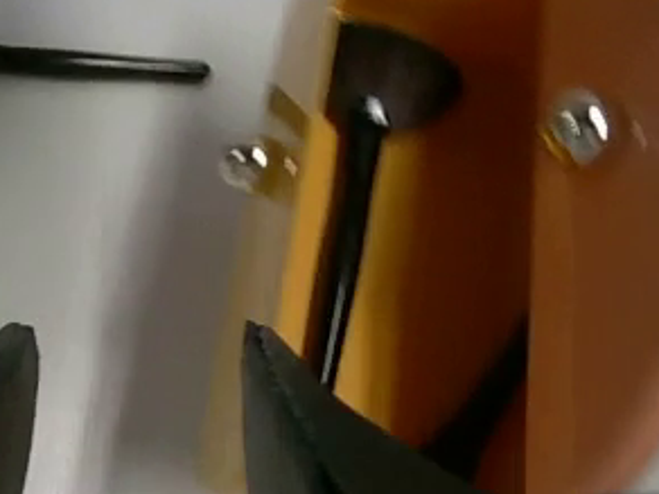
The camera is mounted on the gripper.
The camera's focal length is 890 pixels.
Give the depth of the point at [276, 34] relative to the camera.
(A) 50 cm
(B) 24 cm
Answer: A
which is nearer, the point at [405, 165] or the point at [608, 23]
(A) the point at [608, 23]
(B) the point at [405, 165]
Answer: A
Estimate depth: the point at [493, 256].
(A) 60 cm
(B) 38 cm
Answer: B
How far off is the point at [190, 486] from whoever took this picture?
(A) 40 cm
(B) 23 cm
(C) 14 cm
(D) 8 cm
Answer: A
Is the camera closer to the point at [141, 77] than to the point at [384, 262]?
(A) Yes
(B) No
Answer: B
